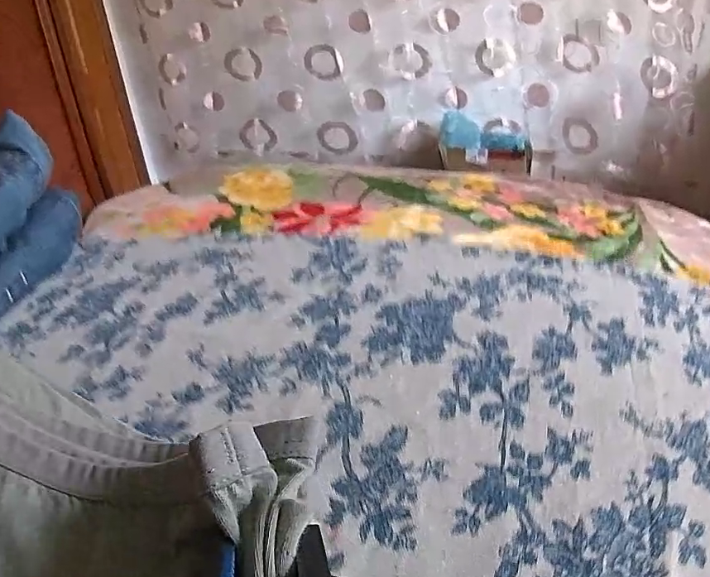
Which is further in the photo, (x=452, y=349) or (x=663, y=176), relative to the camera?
(x=663, y=176)

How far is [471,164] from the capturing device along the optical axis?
1734 mm

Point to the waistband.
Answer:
(69, 421)

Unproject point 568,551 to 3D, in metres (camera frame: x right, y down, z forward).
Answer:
(0.083, 0.089, 0.168)

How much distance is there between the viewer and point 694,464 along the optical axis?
0.652ft

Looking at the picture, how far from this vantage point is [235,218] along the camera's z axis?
3.620 feet

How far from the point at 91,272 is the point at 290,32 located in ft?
5.658

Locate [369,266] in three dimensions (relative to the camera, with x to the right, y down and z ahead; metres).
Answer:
(0.010, -0.015, 0.365)

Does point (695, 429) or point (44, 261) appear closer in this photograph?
point (695, 429)

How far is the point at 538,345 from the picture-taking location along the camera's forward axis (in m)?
0.276

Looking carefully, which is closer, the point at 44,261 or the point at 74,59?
the point at 44,261

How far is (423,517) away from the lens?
0.185 m

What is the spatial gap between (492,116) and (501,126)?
4.6 cm

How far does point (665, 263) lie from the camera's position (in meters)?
0.971

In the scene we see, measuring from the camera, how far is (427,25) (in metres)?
1.739

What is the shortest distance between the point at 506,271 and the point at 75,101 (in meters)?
1.166

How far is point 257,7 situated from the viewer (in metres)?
1.799

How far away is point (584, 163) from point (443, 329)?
1791 millimetres
